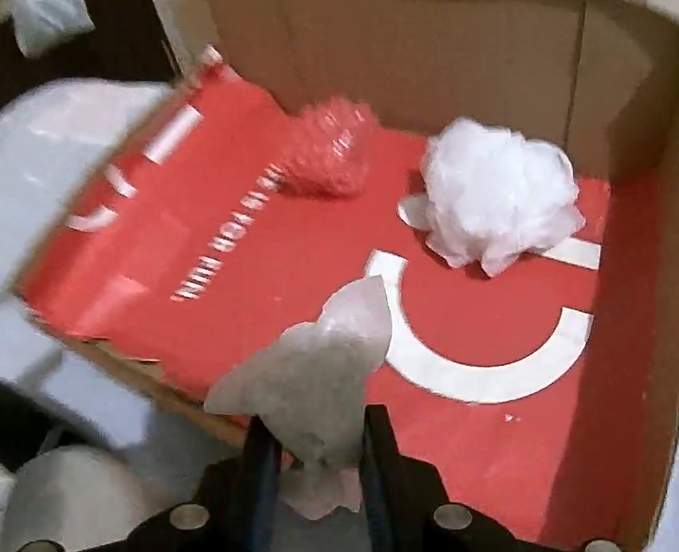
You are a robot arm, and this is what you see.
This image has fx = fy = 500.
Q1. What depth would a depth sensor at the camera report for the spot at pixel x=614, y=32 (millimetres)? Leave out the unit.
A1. 237

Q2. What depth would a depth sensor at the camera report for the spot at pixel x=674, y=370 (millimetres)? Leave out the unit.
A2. 170

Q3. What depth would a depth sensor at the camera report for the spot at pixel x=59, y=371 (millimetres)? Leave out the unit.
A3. 297

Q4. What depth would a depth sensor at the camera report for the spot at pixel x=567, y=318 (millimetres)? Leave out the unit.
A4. 266

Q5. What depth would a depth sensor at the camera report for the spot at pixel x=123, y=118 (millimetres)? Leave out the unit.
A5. 474

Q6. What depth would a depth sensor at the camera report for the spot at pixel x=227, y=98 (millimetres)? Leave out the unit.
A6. 392

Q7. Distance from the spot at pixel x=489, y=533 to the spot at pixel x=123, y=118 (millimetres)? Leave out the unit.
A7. 520

